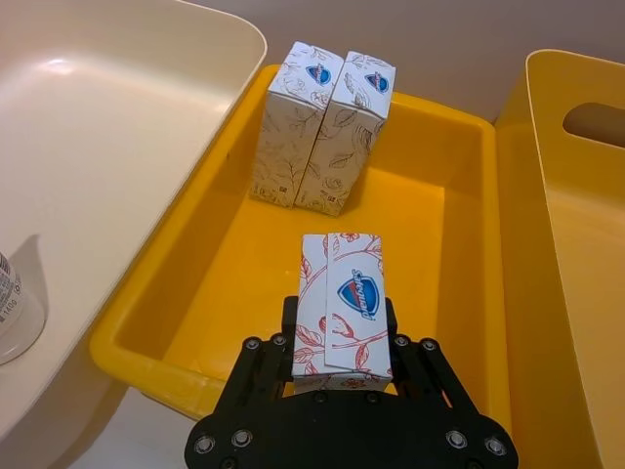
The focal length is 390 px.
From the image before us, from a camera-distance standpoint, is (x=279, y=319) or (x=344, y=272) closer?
(x=344, y=272)

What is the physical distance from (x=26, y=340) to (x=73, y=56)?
281 mm

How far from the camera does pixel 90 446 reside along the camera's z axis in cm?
19.6

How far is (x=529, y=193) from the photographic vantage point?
0.637 feet

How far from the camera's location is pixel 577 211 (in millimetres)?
342

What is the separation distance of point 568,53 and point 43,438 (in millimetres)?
373

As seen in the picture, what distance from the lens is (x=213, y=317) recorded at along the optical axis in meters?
0.240

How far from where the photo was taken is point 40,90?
0.342 m

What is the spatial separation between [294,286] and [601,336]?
225 mm

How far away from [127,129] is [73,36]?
0.373ft

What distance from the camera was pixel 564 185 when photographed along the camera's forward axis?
0.342 metres

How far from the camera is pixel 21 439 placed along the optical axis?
141 mm

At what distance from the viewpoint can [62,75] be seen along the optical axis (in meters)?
0.355

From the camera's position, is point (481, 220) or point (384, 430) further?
point (481, 220)

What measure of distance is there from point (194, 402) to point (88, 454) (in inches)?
3.69

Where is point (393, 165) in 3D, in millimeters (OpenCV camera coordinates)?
(67, -59, 328)

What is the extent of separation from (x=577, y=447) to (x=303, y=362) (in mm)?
92

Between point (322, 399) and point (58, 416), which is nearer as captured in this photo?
point (322, 399)

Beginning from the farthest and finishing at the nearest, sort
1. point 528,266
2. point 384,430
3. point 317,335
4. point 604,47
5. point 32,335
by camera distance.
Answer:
point 604,47, point 32,335, point 528,266, point 317,335, point 384,430

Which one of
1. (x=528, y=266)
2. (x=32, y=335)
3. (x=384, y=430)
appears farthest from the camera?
(x=32, y=335)

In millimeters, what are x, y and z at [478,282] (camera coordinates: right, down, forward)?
(90, 27, 210)

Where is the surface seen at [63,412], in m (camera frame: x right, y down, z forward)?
(-0.106, 0.076, 0.161)

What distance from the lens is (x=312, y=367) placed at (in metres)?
0.137
